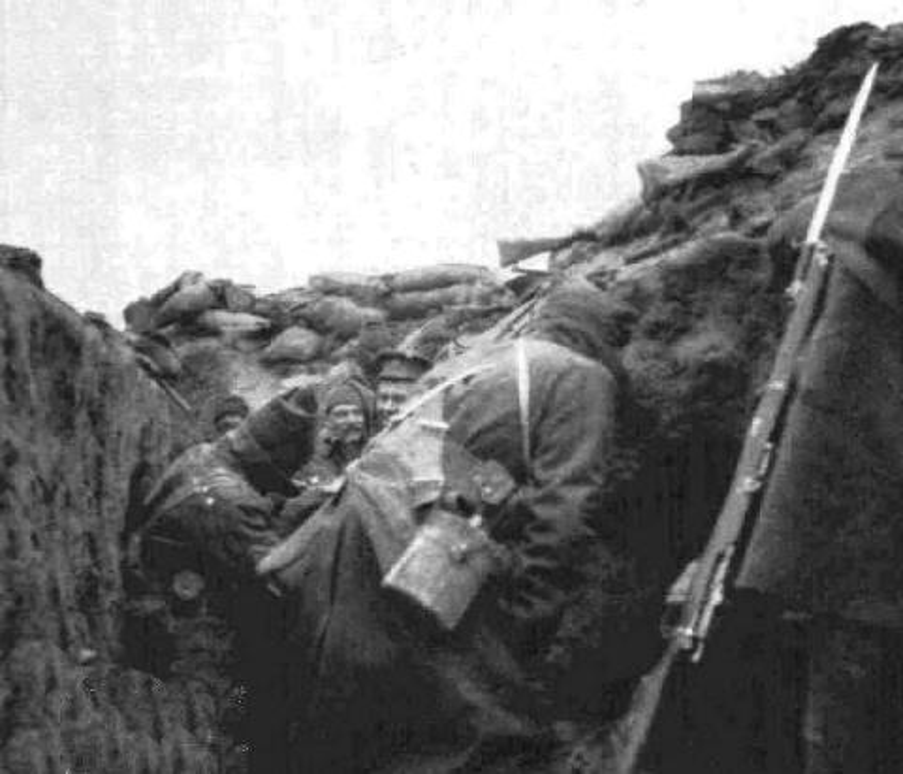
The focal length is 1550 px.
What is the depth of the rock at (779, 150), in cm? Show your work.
Edges: (747, 167), (811, 137)
Actual size ≈ 37.0 cm
Size in pixels = √((811 - 747)² + (167 - 137)²) = 71 px
Depth = focal length × actual size / size in pixels = 1550 × 37.0 / 71 = 807.7 cm
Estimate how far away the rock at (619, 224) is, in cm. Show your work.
Edges: (593, 240), (647, 207)
Actual size ≈ 35.9 cm
Size in pixels = √((647 - 593)² + (240 - 207)²) = 63 px
Depth = focal length × actual size / size in pixels = 1550 × 35.9 / 63 = 883.3 cm
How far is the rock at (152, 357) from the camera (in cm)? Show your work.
Edges: (136, 332), (177, 380)
Actual size ≈ 36.2 cm
Size in pixels = √((177 - 136)² + (380 - 332)²) = 63 px
Depth = focal length × actual size / size in pixels = 1550 × 36.2 / 63 = 890.6 cm
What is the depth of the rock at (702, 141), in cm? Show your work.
Edges: (670, 145), (729, 141)
Actual size ≈ 33.9 cm
Size in pixels = √((729 - 670)² + (145 - 141)²) = 59 px
Depth = focal length × actual size / size in pixels = 1550 × 33.9 / 59 = 890.6 cm
